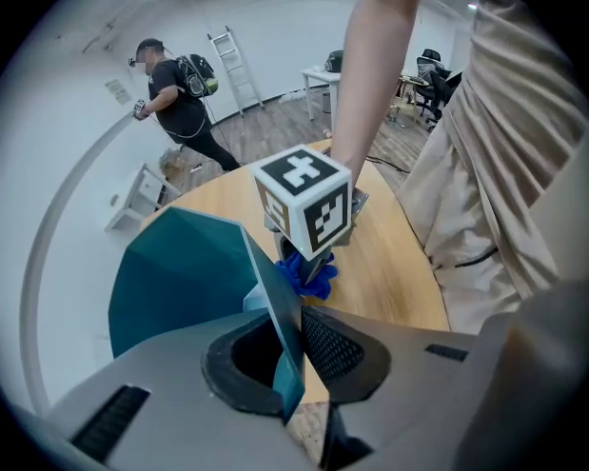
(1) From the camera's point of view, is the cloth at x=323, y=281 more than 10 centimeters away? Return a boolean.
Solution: true
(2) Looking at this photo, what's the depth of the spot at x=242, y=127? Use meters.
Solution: Approximately 2.371 meters.
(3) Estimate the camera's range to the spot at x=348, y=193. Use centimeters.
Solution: 12.5 centimeters.
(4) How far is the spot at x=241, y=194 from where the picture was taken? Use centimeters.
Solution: I'd say 52.2 centimeters.
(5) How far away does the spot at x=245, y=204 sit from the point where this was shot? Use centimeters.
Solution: 50.0 centimeters from the camera.
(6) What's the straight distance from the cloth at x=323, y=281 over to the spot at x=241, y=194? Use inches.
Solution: Straight line: 17.4 inches.
